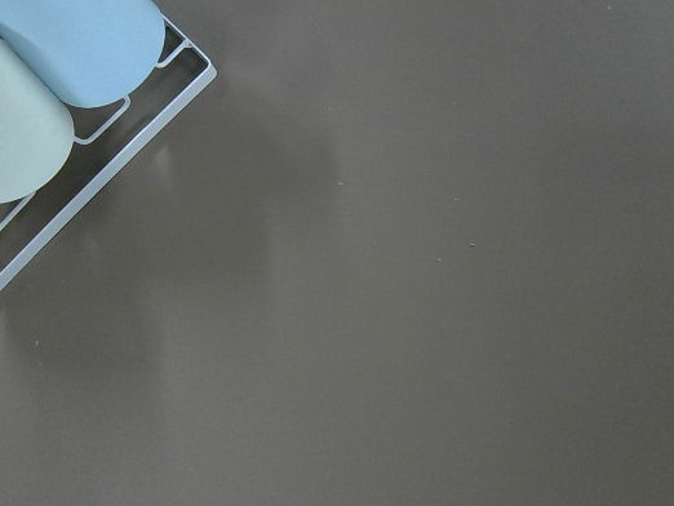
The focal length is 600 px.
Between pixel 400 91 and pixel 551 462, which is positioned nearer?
pixel 551 462

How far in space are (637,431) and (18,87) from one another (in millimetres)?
373

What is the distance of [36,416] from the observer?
0.380 metres

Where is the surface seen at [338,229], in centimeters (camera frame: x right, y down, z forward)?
(0.1, -1.5, 38.1)

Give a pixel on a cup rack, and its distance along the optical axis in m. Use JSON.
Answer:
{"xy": [89, 172], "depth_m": 0.402}

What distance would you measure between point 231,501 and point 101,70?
256mm

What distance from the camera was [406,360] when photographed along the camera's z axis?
36.4 centimetres

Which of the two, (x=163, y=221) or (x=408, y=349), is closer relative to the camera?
(x=408, y=349)

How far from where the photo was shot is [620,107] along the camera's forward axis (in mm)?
377

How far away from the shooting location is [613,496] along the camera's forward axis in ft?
1.123

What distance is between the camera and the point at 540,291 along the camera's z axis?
0.364m

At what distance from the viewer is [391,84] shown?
1.290 feet

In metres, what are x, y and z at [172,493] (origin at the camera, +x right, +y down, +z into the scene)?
(-0.100, 0.146, 0.364)

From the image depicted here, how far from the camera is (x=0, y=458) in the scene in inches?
14.85

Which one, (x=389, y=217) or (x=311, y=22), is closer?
(x=389, y=217)

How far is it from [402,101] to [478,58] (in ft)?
0.184

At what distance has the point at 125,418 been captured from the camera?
0.374 metres

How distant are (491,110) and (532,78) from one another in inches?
1.32
